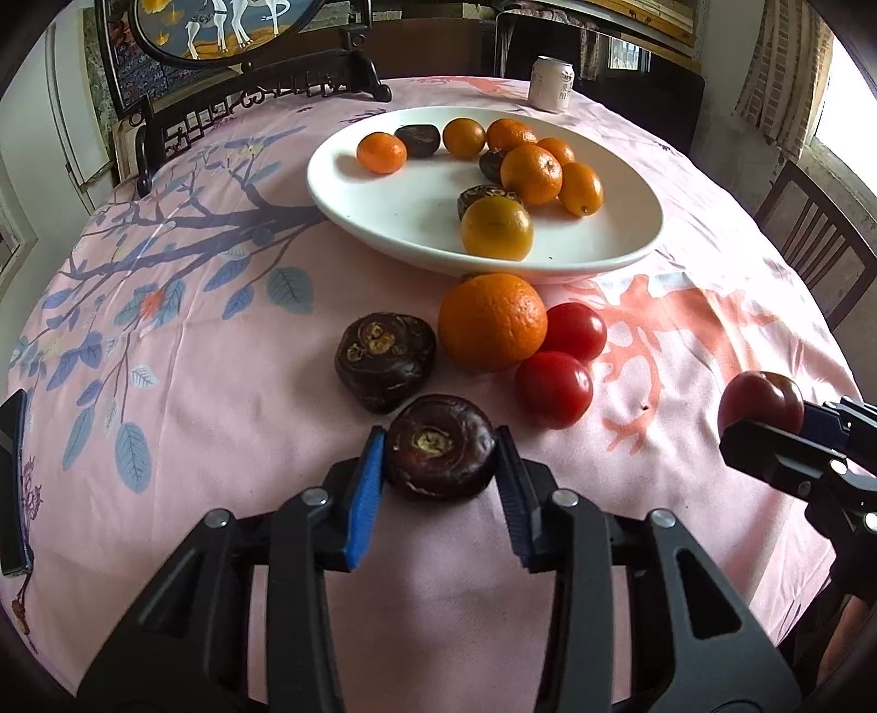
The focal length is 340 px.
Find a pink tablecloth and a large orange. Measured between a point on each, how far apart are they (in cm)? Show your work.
Pink tablecloth: at (219, 394), depth ≈ 13.3 cm
Large orange: at (491, 322), depth ≈ 11.9 cm
Gap across the image ≈ 12.6 cm
Depth gap = 13.3 − 11.9 = 1.4 cm
Straight-line distance = √(gap across the image² + depth gap²) = √(12.6² + 1.4²) = 12.7 cm
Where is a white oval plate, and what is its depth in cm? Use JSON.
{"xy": [383, 209], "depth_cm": 20.3}
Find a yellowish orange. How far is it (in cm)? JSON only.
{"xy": [496, 228], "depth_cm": 14.8}
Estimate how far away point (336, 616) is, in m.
0.086
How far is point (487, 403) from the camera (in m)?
0.137
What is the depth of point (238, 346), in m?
0.149
